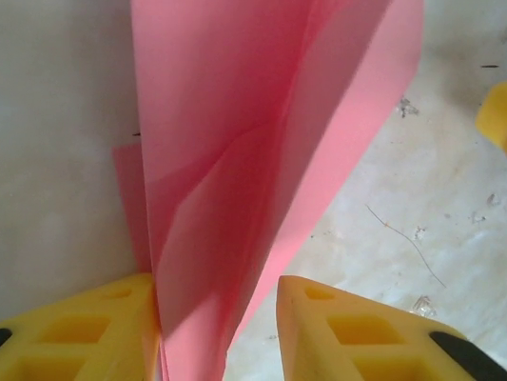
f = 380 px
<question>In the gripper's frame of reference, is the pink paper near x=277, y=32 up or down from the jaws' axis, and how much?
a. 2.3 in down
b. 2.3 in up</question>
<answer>b.</answer>
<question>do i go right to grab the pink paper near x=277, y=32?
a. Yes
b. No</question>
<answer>a.</answer>
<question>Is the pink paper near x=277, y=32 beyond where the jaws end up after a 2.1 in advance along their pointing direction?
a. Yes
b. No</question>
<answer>b.</answer>
